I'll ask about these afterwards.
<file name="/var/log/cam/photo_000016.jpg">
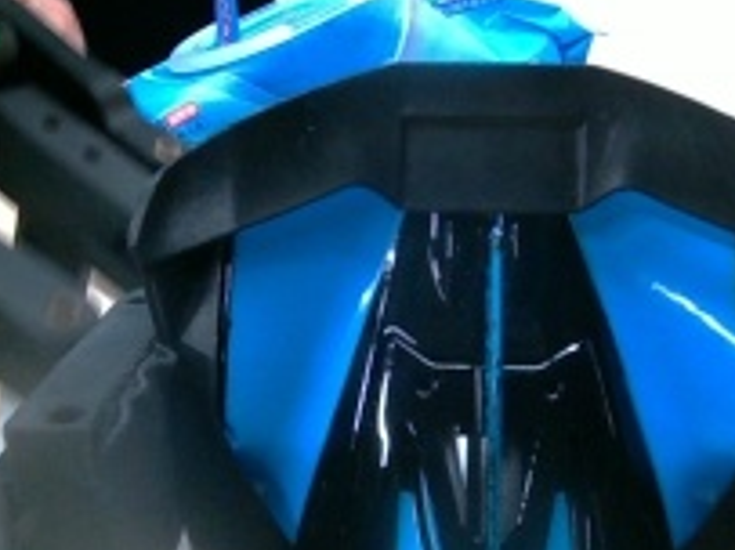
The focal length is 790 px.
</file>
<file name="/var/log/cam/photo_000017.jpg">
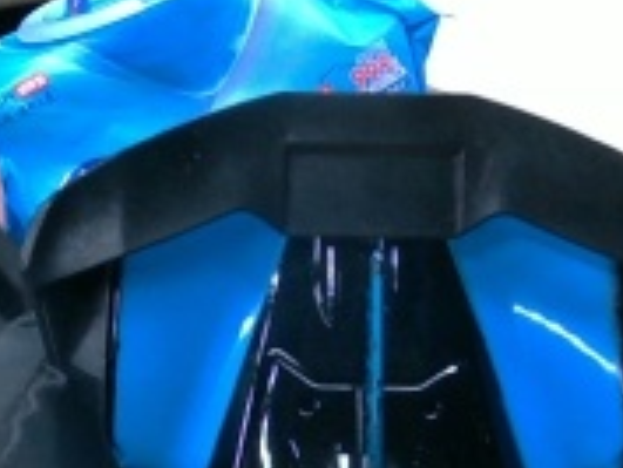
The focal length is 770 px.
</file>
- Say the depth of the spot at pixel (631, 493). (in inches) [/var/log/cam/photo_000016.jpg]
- 3.0 in
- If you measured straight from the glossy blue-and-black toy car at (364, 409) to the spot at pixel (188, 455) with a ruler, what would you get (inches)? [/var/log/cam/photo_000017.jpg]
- 0.7 in
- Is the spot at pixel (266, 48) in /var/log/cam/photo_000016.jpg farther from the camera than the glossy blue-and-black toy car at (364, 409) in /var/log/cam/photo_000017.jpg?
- yes
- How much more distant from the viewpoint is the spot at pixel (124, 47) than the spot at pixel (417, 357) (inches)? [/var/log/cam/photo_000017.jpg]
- 8.3 in
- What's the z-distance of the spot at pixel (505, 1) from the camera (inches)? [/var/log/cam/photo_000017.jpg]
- 17.1 in
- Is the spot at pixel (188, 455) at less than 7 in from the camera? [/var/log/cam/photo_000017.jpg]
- yes
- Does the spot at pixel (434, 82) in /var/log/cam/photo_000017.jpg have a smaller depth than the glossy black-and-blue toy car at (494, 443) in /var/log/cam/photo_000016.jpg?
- no
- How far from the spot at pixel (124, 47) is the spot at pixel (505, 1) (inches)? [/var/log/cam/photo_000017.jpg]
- 9.2 in
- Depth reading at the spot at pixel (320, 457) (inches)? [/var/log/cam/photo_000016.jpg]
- 3.0 in
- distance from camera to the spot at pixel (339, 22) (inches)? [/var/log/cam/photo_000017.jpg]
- 13.0 in
